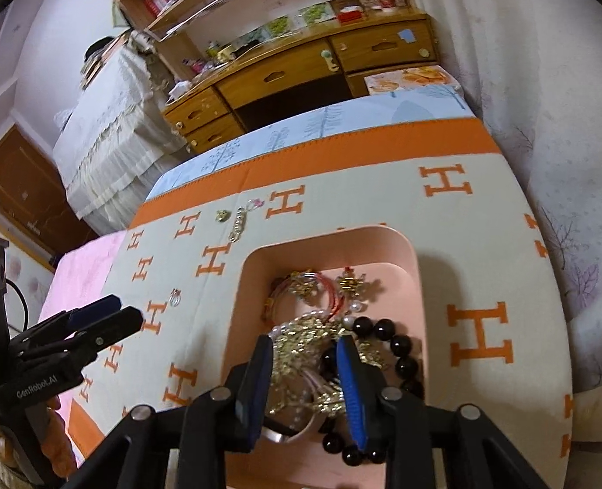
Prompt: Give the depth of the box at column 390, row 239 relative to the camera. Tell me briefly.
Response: The distance from the camera to the box at column 390, row 239 is 0.174 m.

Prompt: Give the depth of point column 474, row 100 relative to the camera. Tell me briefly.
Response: The distance from the camera to point column 474, row 100 is 0.573 m.

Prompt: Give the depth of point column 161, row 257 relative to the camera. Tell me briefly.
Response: The distance from the camera to point column 161, row 257 is 0.365 m.

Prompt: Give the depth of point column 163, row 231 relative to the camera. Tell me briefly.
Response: The distance from the camera to point column 163, row 231 is 0.409 m.

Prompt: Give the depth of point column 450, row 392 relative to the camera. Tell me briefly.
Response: The distance from the camera to point column 450, row 392 is 0.129 m.

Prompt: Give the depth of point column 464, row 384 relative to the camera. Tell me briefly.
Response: The distance from the camera to point column 464, row 384 is 0.128 m.

